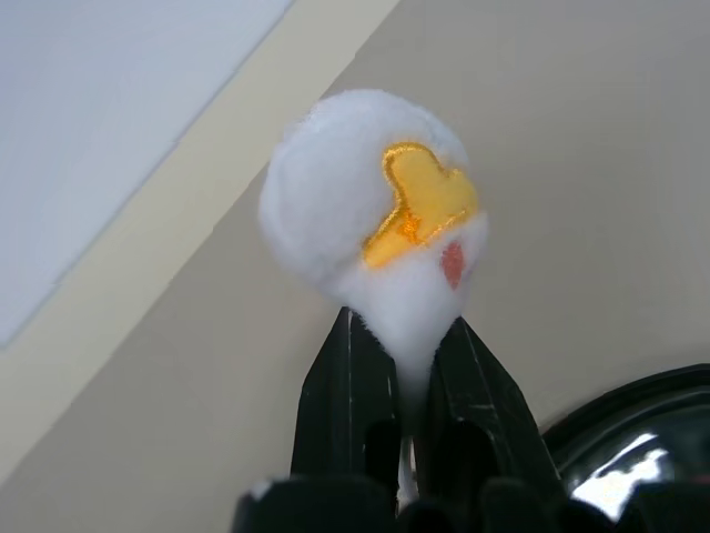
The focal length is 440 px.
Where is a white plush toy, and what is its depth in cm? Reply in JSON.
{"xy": [371, 213], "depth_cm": 7.5}
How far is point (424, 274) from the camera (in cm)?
7.2
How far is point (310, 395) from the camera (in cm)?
6.5
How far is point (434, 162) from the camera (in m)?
0.08
